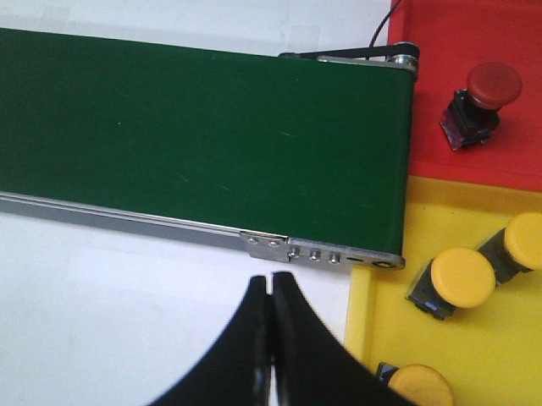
Query: My fingers vs the red button at (494, 84): how far apart, left to right? Tell me briefly.
Result: For the red button at (494, 84): 0.161 m to the right.
Query: Let me know the depth of the red tray at (460, 34). Answer in a sentence.
Result: I'd say 0.418 m.
Query: For the red tray at (460, 34), what's the left/right correction for the gripper? Tell me briefly.
Result: About 0.185 m to the right.
Query: Tell me how far the end effector's fingertips are from the orange-yellow cap at (417, 382). Tell me briefly.
Result: roughly 0.169 m
Query: how far ahead along the gripper direction is the yellow button at (461, 272)
Tell me briefly.
Result: Roughly 0.132 m ahead of the tips.
Query: Left or right of the gripper: the yellow tray at (486, 348)? Answer in a sentence.
Result: The answer is right.
Query: Find the left/right offset of the yellow button at (461, 272) relative to the tips of the gripper. Tell me briefly.
Result: 0.117 m to the right, more or less.
Query: How far back from the lens is the red button at (494, 84)? Tell me briefly.
Result: Somewhere near 0.309 m.
